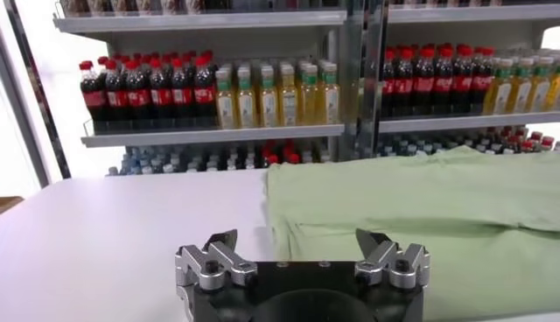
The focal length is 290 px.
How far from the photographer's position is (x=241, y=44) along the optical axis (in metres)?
1.199

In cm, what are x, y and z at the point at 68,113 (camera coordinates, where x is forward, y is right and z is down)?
(152.5, -114.7, -27.0)

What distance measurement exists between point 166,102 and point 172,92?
41 mm

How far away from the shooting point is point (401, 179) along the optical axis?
1.421 feet

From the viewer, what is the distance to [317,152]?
1.204 meters

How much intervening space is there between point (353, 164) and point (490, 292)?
278mm

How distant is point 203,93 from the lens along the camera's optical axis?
3.108 ft

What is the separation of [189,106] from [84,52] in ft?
2.922

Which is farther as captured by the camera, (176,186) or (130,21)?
(130,21)

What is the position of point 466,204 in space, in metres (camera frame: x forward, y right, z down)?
(0.363, 0.235, 0.052)

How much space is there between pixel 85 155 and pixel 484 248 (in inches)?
73.47

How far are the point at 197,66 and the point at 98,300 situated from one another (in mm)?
822

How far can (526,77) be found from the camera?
3.308ft

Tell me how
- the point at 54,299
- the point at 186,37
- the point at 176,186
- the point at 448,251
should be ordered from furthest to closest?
the point at 186,37 > the point at 176,186 > the point at 448,251 > the point at 54,299

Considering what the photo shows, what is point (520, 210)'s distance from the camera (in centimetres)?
34.8

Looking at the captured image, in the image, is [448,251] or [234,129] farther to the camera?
[234,129]

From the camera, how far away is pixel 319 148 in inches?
47.98

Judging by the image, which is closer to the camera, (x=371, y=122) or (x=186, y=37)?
(x=371, y=122)

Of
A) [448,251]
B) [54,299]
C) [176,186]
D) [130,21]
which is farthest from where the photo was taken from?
[130,21]

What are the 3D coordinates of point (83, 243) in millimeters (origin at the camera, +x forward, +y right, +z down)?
(308, -215, 86)

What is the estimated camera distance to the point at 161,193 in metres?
0.410

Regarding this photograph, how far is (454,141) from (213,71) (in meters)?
1.064

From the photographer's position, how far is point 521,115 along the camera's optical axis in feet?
3.382
